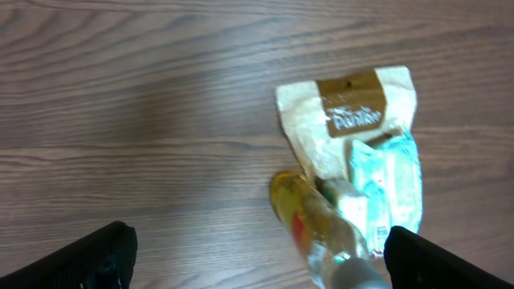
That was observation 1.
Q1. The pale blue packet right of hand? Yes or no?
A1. Yes.

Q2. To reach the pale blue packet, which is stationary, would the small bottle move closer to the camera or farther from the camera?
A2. farther

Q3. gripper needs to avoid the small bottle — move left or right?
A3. left

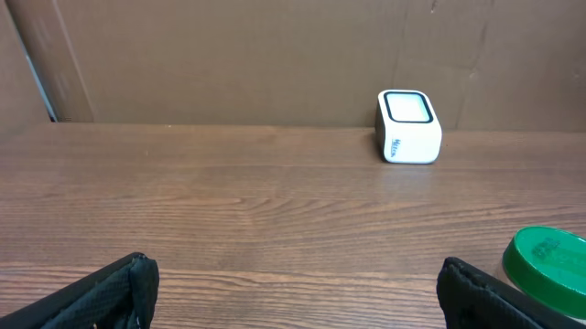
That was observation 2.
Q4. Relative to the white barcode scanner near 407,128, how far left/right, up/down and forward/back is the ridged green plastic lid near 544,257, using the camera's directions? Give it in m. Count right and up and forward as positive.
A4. (0.001, -0.126, -0.258)

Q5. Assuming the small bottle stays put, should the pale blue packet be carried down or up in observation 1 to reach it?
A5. down

